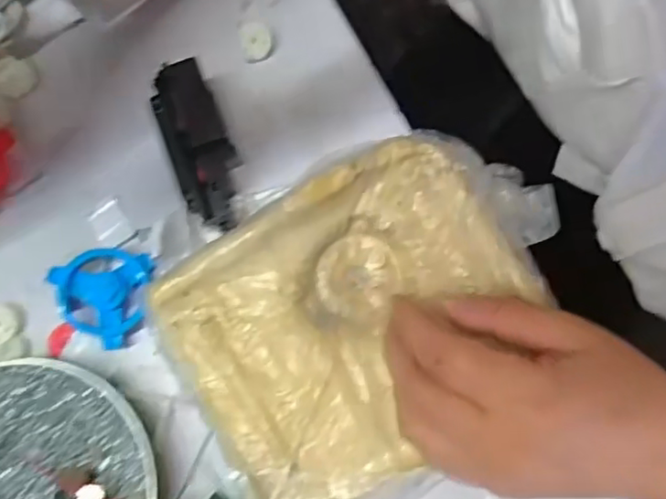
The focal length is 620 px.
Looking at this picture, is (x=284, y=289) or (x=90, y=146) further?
(x=90, y=146)

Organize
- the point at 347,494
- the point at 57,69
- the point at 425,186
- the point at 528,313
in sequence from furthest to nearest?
1. the point at 57,69
2. the point at 425,186
3. the point at 347,494
4. the point at 528,313

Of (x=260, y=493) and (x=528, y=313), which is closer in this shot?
(x=528, y=313)

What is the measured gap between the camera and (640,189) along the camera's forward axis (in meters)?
0.278

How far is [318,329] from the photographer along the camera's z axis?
0.324 metres

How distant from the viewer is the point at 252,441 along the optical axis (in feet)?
1.021

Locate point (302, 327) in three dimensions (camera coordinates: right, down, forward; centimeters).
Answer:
(-1.6, 4.0, 32.3)

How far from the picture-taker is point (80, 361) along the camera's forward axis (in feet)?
1.114

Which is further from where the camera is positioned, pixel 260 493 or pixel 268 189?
pixel 268 189

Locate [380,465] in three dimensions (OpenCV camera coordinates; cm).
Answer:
(2.3, 10.6, 30.8)

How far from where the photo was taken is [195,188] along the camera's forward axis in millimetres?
346

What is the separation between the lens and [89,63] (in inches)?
14.73

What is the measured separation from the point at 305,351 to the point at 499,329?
3.91 inches

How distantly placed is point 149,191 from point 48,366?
109 millimetres

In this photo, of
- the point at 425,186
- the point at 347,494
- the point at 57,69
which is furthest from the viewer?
the point at 57,69

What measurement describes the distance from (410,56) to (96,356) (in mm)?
862

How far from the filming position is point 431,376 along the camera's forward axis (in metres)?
0.265

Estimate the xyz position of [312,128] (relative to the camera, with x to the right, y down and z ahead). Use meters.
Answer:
(-0.012, -0.072, 0.368)

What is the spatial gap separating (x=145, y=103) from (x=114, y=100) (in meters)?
0.020

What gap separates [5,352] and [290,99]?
21.7 centimetres

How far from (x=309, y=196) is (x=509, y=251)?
106 millimetres

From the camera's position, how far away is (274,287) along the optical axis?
1.069ft

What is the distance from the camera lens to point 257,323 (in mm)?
322
